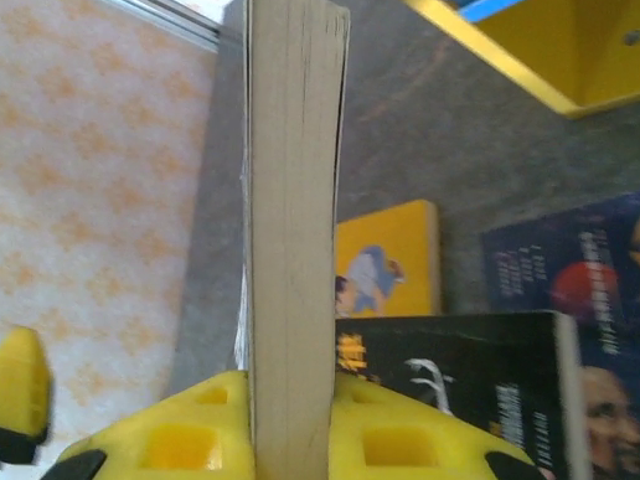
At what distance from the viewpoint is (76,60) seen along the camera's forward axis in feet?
2.34

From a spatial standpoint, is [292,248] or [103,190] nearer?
[292,248]

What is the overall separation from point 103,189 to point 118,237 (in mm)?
78

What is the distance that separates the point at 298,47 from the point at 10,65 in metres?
0.76

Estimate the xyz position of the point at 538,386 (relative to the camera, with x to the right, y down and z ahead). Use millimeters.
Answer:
(122, 81, 280)

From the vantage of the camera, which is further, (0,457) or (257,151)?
(0,457)

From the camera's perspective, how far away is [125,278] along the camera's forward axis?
0.74 metres

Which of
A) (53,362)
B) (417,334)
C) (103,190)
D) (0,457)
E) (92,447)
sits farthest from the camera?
(103,190)

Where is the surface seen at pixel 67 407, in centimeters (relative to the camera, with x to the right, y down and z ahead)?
(-35.6, 23.7, 67.4)

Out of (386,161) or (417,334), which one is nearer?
(417,334)

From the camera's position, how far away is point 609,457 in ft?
0.87

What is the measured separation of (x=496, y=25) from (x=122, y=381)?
27.43 inches

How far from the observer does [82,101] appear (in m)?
0.71

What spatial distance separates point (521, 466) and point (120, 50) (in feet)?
2.79

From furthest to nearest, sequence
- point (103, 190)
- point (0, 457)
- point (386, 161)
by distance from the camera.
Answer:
point (103, 190), point (386, 161), point (0, 457)

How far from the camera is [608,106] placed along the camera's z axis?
0.30m

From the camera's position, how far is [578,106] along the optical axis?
1.006 feet

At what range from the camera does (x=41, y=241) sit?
26.19 inches

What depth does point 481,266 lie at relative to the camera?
34.1cm

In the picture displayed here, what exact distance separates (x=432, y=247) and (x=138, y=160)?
0.56 metres

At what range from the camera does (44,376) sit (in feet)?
0.93

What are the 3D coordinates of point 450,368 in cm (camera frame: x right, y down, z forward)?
(8.5, 8.4, 32.4)

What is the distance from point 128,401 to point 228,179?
0.37m
